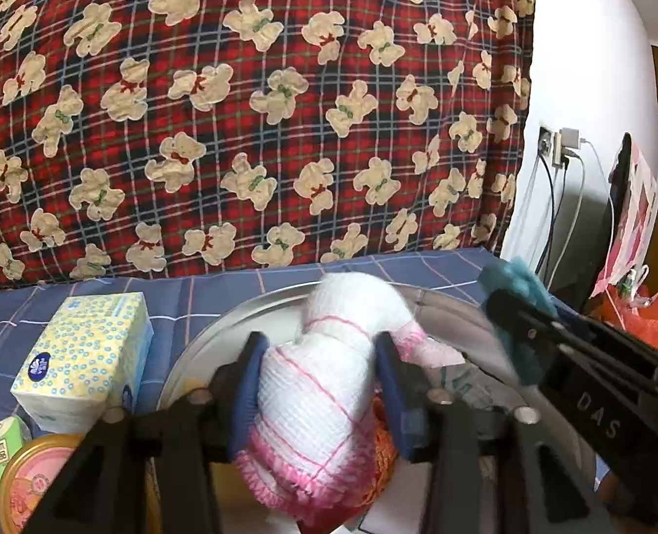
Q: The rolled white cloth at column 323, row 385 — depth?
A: The camera is 9.4 centimeters from the rolled white cloth at column 323, row 385.
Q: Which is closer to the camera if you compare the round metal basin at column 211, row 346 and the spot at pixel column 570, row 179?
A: The round metal basin at column 211, row 346 is nearer the lens.
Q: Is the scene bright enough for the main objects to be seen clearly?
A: Yes, the scene is sufficiently well lit for the main objects to be seen clearly.
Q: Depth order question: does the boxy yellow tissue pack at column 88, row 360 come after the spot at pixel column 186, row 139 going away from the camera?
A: No.
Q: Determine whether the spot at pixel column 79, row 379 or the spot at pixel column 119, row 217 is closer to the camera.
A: The spot at pixel column 79, row 379.
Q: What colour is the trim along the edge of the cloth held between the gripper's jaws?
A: The trim along the edge of the cloth is pink.
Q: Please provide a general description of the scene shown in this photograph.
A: A black gripper holds a bundled white cloth with coloured trim above a round metal basin on a blue checked surface. A patterned box and a round container stand to the left, while electrical cables hang from a white wall to the right. A red plaid fabric with a teddy bear print covers most of the background.
